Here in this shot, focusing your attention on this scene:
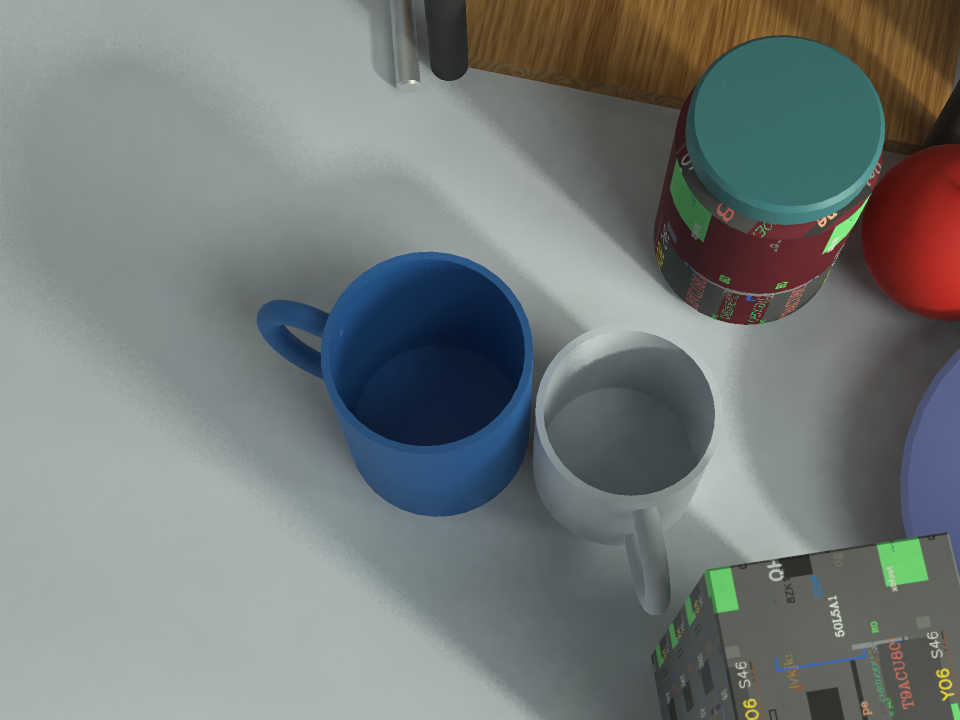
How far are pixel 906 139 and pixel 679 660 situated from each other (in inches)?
10.99

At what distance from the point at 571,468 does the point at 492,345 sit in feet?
0.20

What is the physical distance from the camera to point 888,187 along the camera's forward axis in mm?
680

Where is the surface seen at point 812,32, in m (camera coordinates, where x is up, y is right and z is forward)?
(0.149, 0.151, 0.747)

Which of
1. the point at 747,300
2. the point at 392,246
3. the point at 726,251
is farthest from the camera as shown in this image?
the point at 392,246

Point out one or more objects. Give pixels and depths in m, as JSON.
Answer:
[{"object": "jar", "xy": [767, 178], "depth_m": 0.602}]

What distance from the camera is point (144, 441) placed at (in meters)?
0.71

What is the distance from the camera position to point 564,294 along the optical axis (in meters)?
0.72

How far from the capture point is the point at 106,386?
71.4 centimetres

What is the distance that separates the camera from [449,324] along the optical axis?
68.5cm

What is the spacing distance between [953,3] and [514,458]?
0.977 feet

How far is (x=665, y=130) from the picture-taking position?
0.75 metres

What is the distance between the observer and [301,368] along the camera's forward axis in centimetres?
68.5

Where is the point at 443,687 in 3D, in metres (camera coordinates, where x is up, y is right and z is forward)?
(-0.134, -0.015, 0.673)

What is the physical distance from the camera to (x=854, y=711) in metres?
0.47

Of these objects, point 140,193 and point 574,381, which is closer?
point 574,381

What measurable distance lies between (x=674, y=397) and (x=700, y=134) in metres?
0.12

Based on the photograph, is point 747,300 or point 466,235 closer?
point 747,300
